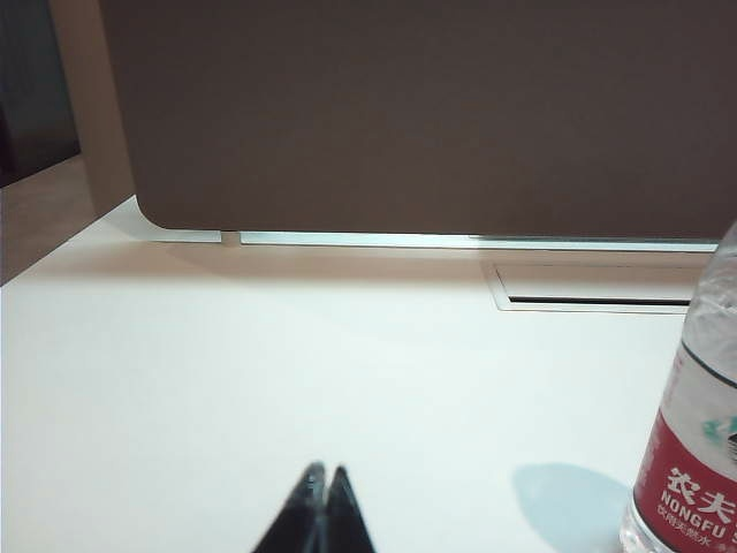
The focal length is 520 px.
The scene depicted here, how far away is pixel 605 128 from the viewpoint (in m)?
0.56

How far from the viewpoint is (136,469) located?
321 millimetres

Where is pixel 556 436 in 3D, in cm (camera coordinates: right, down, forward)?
(11.9, 10.5, 34.9)

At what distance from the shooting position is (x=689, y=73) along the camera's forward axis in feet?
1.72

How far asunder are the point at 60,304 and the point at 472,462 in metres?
0.42

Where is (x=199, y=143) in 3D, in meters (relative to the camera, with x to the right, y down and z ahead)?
(-0.195, -0.147, 0.573)

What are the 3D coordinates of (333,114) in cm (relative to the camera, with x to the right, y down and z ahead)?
(-4.8, -17.3, 55.4)

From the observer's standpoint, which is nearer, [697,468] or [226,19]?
[697,468]

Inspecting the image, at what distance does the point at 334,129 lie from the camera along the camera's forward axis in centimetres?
56.2

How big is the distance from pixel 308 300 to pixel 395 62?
10.00 inches

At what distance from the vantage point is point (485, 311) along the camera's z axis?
0.50 meters

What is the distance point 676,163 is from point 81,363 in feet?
2.02

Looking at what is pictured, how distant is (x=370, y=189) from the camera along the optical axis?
597mm

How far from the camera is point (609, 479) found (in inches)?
12.44

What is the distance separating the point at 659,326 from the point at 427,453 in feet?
0.91

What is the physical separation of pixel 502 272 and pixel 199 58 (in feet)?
1.27

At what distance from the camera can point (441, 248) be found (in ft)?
2.13

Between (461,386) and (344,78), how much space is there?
0.33 metres

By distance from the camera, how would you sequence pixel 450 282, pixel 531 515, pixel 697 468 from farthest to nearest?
1. pixel 450 282
2. pixel 531 515
3. pixel 697 468

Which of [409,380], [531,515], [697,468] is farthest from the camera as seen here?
[409,380]

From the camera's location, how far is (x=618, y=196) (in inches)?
23.44

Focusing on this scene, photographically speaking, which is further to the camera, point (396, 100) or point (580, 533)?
point (396, 100)
